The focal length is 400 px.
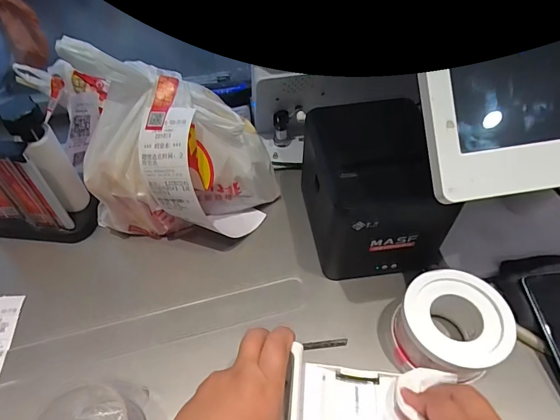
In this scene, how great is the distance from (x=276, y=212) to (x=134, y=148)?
19.5 centimetres

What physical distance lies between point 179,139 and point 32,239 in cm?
28.1

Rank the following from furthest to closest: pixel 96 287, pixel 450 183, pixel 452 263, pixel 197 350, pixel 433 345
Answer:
pixel 96 287, pixel 452 263, pixel 197 350, pixel 433 345, pixel 450 183

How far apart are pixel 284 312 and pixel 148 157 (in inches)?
8.40

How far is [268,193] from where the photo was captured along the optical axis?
49.7 cm

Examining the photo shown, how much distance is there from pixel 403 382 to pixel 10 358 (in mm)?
388

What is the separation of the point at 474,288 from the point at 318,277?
6.01 inches

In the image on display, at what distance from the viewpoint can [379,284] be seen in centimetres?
44.7

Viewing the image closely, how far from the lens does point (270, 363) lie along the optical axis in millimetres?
293

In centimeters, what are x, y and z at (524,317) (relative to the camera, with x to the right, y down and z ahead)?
(23.9, 10.6, 41.2)

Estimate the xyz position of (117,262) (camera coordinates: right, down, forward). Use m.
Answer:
(-0.219, 0.071, 0.518)

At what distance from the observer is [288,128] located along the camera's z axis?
56.2cm

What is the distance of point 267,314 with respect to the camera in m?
0.422

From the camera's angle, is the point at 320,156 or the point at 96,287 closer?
the point at 320,156

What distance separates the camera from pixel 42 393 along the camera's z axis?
0.373 meters

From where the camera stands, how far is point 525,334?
41.0cm

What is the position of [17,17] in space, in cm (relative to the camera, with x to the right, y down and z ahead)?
(-144.4, -105.8, 206.9)

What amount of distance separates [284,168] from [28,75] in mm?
381

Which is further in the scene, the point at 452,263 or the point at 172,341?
the point at 452,263

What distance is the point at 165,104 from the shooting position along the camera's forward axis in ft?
1.287

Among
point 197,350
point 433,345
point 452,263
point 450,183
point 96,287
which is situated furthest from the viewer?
point 96,287

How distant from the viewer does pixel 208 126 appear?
41.3 centimetres

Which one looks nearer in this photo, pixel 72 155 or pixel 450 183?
pixel 450 183
